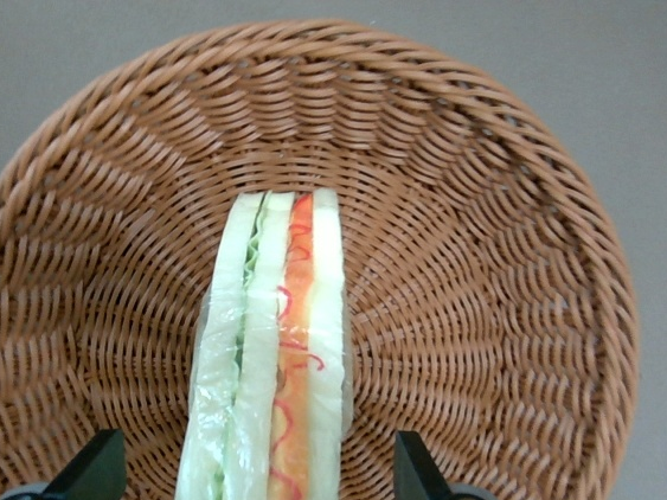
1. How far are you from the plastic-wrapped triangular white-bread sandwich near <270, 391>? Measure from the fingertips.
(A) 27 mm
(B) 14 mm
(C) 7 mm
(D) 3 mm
(A)
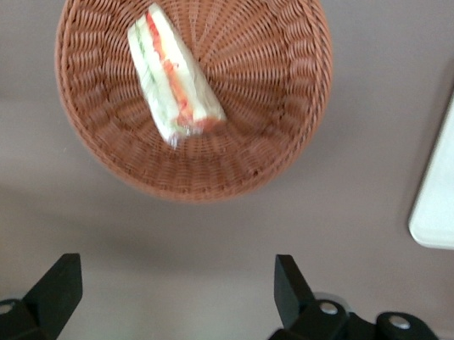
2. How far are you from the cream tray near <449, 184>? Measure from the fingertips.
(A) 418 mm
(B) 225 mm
(A)
